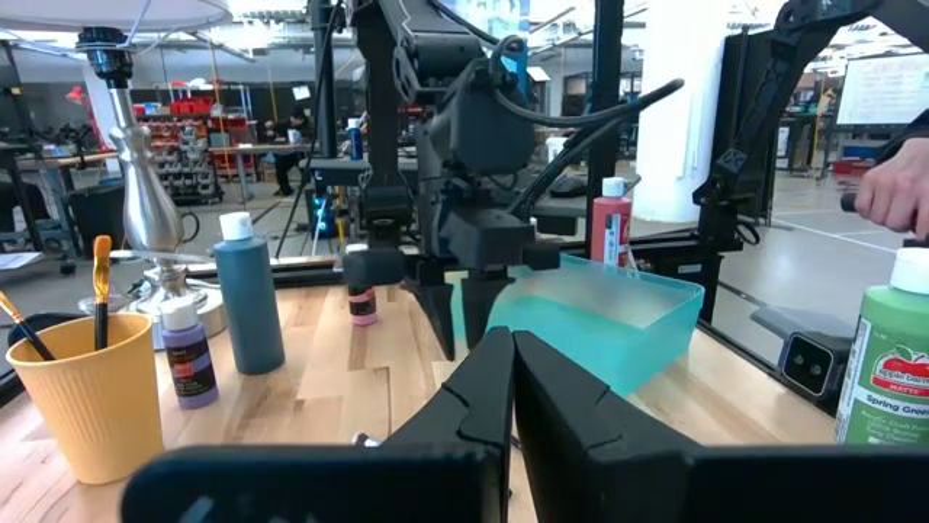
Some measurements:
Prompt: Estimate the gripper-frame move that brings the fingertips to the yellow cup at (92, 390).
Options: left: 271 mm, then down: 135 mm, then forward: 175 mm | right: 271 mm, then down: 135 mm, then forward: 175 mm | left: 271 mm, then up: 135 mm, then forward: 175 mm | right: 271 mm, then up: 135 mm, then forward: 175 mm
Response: left: 271 mm, then down: 135 mm, then forward: 175 mm

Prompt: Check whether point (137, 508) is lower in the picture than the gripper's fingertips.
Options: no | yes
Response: yes

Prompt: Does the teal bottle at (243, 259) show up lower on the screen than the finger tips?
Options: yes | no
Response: no

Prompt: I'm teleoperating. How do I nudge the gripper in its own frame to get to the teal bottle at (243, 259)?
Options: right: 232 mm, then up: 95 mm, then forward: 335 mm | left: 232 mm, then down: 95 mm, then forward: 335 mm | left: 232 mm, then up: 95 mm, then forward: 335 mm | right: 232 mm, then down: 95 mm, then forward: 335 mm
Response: left: 232 mm, then down: 95 mm, then forward: 335 mm

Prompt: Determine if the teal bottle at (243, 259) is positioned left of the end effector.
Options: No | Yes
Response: Yes

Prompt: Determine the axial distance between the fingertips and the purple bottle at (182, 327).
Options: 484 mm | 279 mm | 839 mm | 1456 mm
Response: 279 mm

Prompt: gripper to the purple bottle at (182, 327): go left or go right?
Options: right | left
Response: left

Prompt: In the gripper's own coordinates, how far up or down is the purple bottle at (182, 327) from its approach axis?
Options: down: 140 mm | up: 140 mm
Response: down: 140 mm

